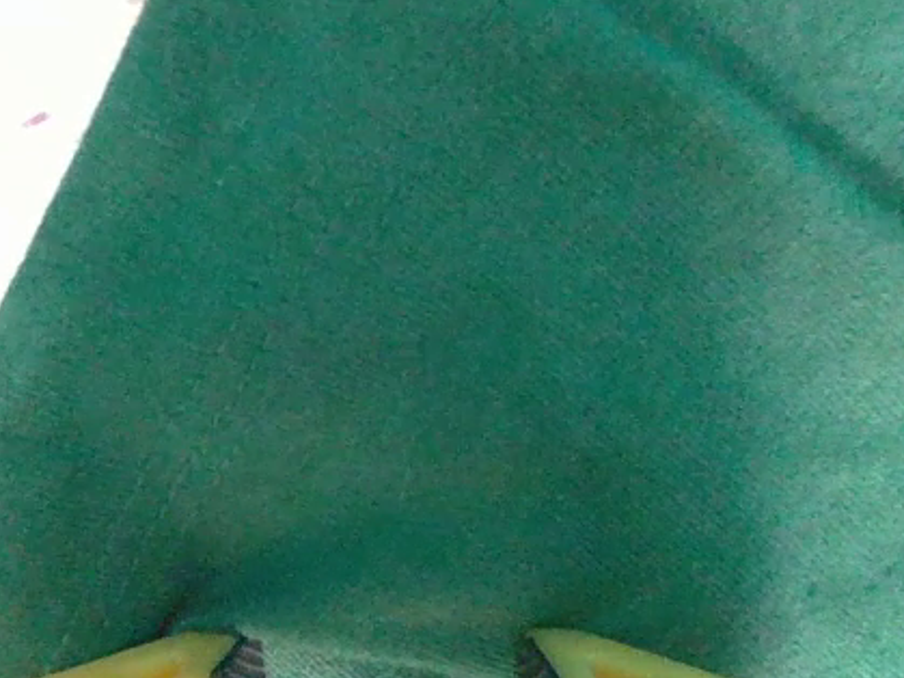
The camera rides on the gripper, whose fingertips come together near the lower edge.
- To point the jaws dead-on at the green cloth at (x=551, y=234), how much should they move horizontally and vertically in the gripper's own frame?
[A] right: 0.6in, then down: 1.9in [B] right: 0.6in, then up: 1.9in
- B
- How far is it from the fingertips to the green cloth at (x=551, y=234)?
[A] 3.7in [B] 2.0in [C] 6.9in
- B
